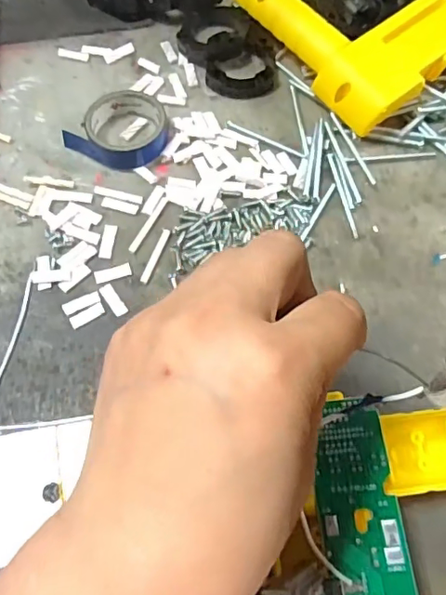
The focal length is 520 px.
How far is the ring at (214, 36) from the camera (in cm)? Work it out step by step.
Edge pixels: (176, 36), (249, 36)
Actual size ~ 5.4 cm
Apparent size = 249 - 176 = 73 px
Depth = focal length * actual size / apparent size = 520 * 5.4 / 73 = 38.5 cm
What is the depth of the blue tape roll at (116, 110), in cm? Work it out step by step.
Edge pixels: (62, 131), (171, 131)
Actual size ~ 7.2 cm
Apparent size = 171 - 62 = 109 px
Depth = focal length * actual size / apparent size = 520 * 7.2 / 109 = 34.3 cm
